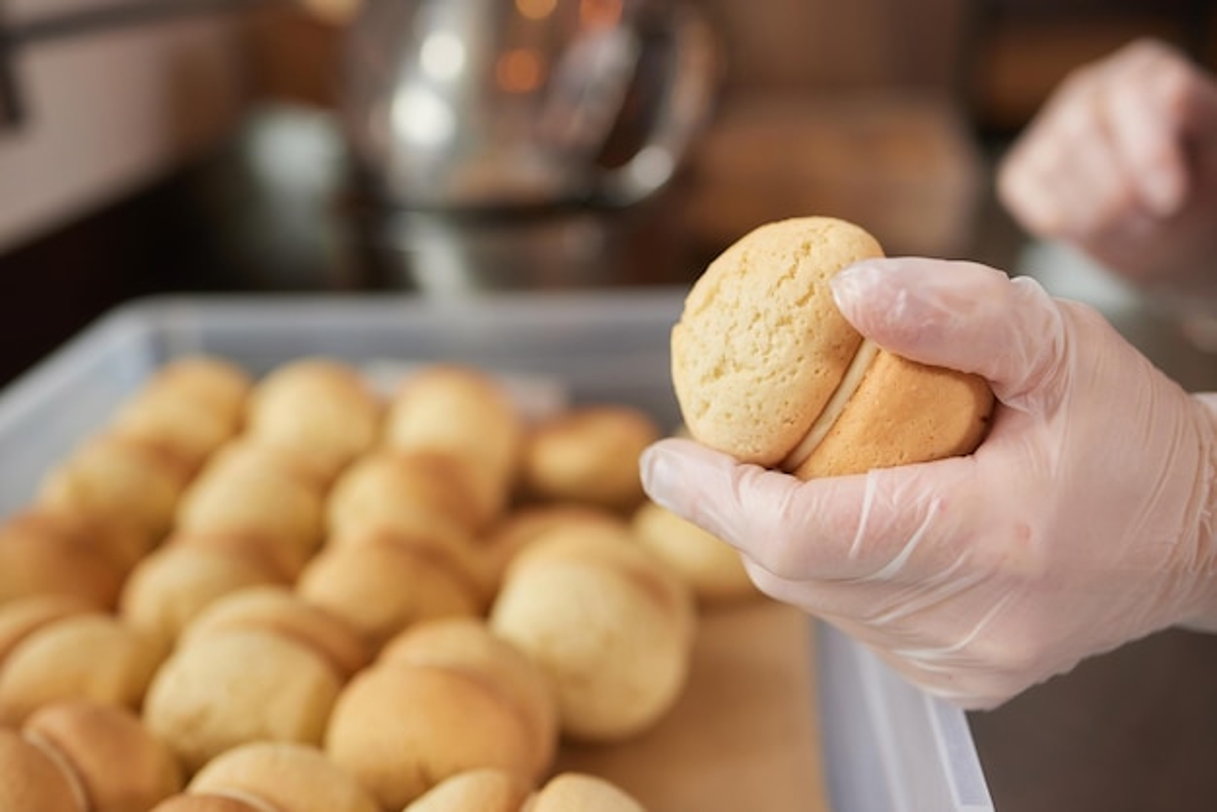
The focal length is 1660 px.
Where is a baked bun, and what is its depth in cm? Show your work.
Pixel: (807, 366)
Edges: (691, 292), (971, 451)
Span in pixels = sqrt((971 - 691)^2 + (451 - 292)^2) = 322 px
Actual span ≈ 6.6 cm
Depth = focal length * actual span / span in pixels = 1660 * 6.6 / 322 = 34.0 cm
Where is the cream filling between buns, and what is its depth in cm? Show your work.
Pixel: (833, 406)
Edges: (790, 469), (873, 342)
Span in pixels = sqrt((873 - 790)^2 + (469 - 342)^2) = 152 px
Actual span ≈ 3.1 cm
Depth = focal length * actual span / span in pixels = 1660 * 3.1 / 152 = 33.9 cm
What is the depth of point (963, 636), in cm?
35.3
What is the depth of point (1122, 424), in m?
0.337
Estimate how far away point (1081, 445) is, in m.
0.333
